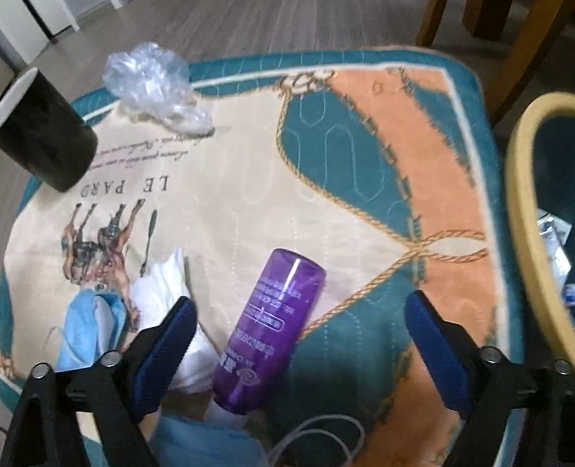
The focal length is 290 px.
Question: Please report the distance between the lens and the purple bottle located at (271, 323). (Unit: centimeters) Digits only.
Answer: 13.3

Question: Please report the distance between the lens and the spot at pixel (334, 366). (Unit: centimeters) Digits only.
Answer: 14.6

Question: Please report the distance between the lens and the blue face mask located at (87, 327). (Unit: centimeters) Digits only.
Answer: 15.0

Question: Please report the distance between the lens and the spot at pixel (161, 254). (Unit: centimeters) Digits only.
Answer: 19.1

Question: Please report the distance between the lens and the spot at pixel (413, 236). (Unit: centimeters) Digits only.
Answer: 16.2

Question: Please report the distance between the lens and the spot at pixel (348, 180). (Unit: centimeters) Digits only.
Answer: 18.4

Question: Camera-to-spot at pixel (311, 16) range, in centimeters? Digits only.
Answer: 64.2

